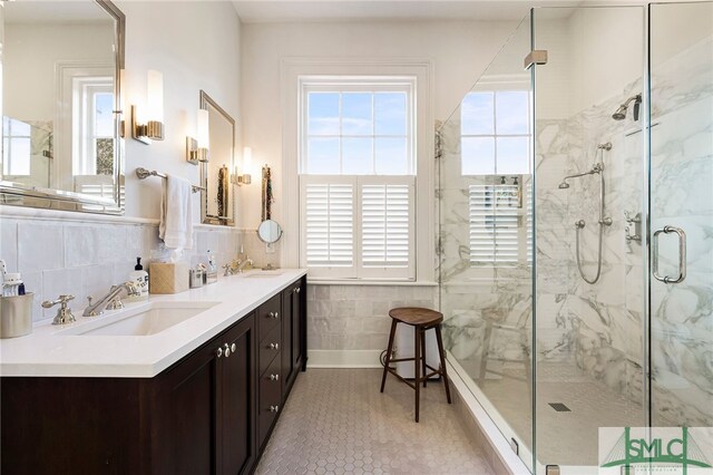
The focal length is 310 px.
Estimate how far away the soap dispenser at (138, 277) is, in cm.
137.0
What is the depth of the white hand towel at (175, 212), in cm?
158.7
